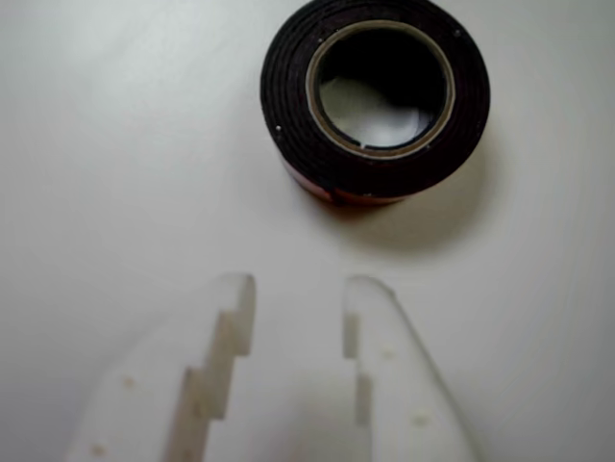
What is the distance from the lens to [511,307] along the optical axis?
176 millimetres

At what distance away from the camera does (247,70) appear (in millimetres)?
189

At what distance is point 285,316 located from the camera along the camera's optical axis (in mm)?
173

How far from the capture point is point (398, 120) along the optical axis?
183 mm

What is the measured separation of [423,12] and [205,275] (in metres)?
0.228

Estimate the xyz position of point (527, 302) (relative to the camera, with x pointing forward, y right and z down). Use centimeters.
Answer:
(17.7, 17.0, 5.4)

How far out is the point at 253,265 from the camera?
0.176 metres

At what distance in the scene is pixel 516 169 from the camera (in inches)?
7.29

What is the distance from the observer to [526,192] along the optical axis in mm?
184

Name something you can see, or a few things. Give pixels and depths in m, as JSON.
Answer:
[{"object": "red roll", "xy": [375, 101], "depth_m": 0.185}]

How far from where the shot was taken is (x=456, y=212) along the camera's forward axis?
0.597 ft

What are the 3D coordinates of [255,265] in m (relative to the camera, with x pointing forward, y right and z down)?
(0.176, -0.034, 0.026)

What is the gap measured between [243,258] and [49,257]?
14.5 cm

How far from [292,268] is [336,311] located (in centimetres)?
4.5

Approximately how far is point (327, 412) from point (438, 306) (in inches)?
4.36
